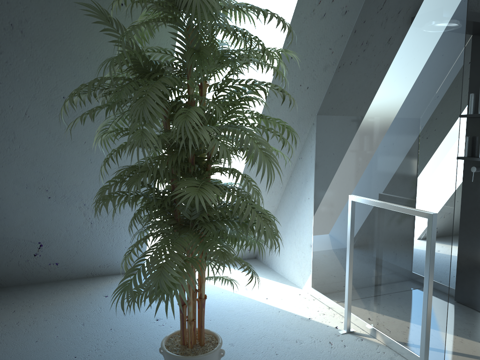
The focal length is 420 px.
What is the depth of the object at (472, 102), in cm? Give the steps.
Edge pixels: (472, 93), (470, 114)
Real size ~ 14.8 cm
Apparent size = sqrt((472 - 470)**2 + (114 - 93)**2) = 21 px
Distance from the camera = focal length * real size / apparent size = 420 * 14.8 / 21 = 296.0 cm
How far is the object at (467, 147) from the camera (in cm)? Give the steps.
Edge pixels: (468, 136), (467, 156)
Real size ~ 14.6 cm
Apparent size = sqrt((468 - 467)**2 + (156 - 136)**2) = 20 px
Distance from the camera = focal length * real size / apparent size = 420 * 14.6 / 20 = 306.6 cm
